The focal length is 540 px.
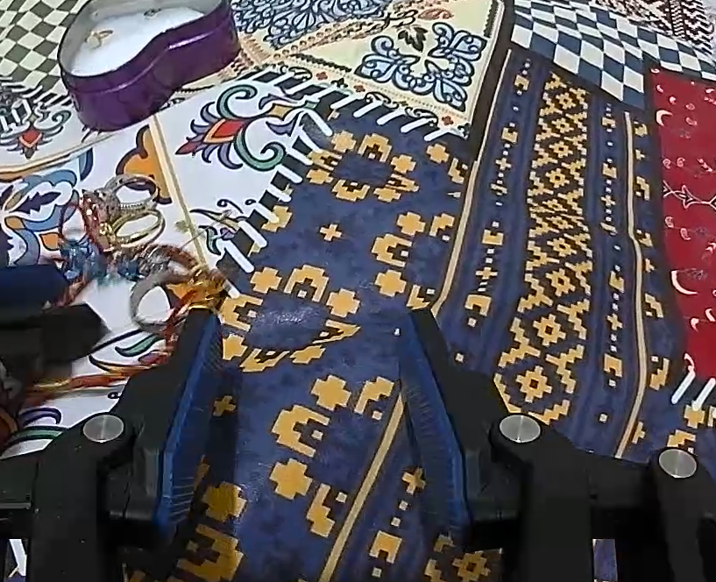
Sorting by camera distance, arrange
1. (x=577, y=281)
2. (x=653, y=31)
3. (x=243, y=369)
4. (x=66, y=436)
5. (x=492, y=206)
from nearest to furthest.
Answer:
1. (x=66, y=436)
2. (x=243, y=369)
3. (x=577, y=281)
4. (x=492, y=206)
5. (x=653, y=31)

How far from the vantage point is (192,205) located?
0.183 metres

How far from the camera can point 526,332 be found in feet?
0.504

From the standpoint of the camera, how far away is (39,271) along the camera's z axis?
0.474 feet

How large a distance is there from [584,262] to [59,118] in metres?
0.271

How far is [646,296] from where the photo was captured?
0.581 feet

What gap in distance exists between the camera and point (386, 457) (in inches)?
4.83

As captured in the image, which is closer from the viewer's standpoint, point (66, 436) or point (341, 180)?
point (66, 436)

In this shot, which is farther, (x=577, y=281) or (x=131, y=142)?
(x=131, y=142)

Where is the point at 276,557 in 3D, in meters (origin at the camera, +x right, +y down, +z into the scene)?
(-0.015, 0.057, 0.104)

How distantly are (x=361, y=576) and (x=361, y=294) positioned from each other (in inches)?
3.23

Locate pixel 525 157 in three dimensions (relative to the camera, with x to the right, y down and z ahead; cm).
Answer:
(7.3, -5.5, 21.9)

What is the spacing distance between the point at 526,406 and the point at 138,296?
118 mm

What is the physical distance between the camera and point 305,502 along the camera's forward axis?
0.113 metres

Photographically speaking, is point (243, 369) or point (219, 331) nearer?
point (219, 331)

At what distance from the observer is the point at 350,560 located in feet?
0.357

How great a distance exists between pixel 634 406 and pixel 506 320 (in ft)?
0.164

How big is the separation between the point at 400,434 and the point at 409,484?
0.49 inches

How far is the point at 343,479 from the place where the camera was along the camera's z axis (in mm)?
117

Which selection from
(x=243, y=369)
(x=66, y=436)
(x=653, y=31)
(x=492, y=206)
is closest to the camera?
(x=66, y=436)

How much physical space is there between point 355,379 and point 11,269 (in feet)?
0.335

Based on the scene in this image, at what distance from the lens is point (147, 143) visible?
19.9cm

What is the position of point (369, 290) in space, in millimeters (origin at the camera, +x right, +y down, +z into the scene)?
(3, 0, 162)
